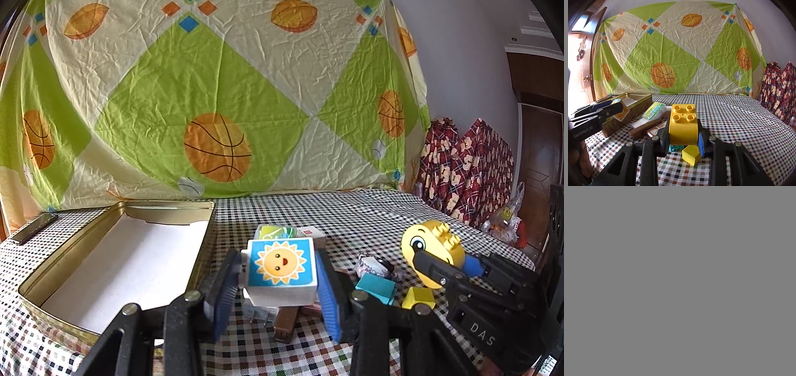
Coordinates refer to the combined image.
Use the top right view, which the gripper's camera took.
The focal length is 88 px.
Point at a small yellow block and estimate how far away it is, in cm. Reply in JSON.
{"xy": [691, 156], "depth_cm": 11.6}
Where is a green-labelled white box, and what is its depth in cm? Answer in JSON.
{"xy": [654, 111], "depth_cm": 25.5}
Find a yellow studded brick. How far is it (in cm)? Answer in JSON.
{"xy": [684, 123], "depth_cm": 9.3}
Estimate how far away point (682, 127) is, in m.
0.090
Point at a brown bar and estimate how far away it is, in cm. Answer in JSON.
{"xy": [645, 129], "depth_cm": 19.6}
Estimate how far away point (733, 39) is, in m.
0.411
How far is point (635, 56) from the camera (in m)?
0.467
